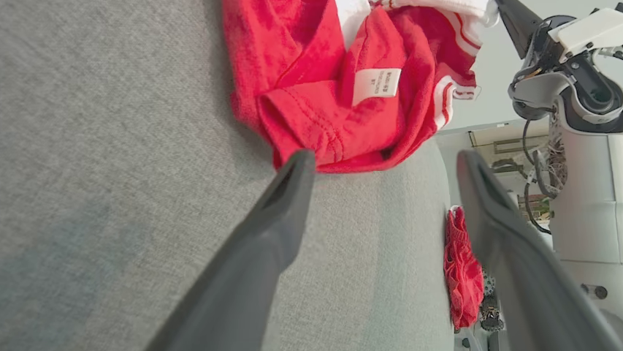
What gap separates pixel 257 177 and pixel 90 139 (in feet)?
0.26

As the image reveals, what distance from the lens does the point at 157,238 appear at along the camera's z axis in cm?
15.0

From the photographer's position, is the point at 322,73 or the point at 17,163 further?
the point at 322,73

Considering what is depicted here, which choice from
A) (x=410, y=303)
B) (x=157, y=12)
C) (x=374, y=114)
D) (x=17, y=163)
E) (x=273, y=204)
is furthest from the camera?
(x=410, y=303)

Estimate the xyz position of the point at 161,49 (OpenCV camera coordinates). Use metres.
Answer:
(-0.058, -0.049, 0.145)

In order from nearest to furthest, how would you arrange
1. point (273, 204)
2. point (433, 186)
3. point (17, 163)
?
point (273, 204), point (17, 163), point (433, 186)

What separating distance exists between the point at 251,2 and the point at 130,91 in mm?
63

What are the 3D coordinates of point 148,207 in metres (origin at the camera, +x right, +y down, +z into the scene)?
(-0.060, 0.011, 0.146)

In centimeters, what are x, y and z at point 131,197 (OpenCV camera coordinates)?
(-6.4, 0.7, 14.1)

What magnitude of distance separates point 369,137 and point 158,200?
0.354 feet

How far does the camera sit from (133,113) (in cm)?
13.9

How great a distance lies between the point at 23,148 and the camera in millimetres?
115

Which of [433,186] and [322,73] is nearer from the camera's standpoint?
[322,73]

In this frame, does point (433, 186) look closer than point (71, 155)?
No

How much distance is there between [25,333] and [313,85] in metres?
0.15

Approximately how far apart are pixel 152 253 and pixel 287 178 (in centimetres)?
8.5

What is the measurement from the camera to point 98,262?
0.444 feet

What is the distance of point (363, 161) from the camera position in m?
0.21

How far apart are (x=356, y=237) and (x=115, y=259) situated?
0.18 metres

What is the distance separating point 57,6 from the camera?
0.385ft

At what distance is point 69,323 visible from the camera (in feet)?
0.43

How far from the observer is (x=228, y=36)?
0.16m

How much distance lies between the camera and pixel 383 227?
1.097 ft
